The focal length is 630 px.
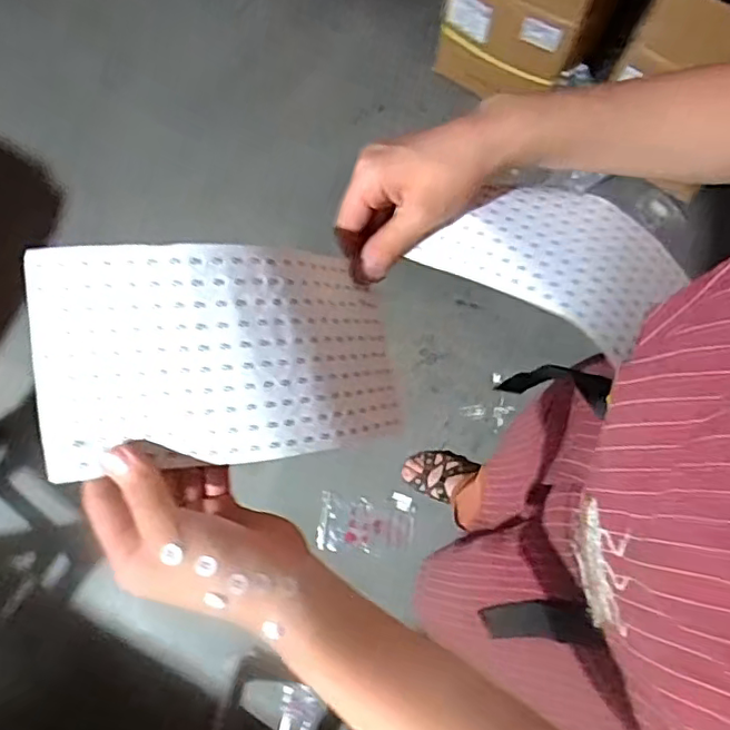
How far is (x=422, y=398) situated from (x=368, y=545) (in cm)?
32.8

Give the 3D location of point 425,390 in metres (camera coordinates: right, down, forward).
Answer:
(0.130, 0.054, 1.358)

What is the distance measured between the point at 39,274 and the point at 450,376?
3.711 ft

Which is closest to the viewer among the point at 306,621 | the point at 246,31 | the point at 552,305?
the point at 306,621

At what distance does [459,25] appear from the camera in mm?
1397

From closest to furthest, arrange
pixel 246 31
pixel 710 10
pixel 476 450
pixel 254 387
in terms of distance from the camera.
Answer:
pixel 254 387, pixel 710 10, pixel 476 450, pixel 246 31

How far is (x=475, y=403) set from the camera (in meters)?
1.406

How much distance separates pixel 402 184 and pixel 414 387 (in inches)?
37.61

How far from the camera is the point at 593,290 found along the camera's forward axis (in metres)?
0.418

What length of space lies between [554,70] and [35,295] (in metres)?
1.357

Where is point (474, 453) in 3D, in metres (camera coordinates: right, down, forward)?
(0.236, 0.191, 1.367)

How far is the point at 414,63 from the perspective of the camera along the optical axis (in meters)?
1.550

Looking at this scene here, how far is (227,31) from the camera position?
5.284 feet

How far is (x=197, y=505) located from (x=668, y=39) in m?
1.227

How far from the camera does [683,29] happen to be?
1130mm

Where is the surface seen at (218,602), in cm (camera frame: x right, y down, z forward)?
(-7.3, 11.9, 31.7)

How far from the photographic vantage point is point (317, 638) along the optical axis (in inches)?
12.76

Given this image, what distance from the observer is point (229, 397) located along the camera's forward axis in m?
0.362

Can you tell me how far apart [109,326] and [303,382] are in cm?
11.4

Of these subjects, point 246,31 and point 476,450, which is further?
point 246,31

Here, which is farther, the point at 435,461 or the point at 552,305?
the point at 435,461

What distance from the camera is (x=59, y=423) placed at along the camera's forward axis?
1.118ft

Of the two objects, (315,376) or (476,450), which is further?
(476,450)
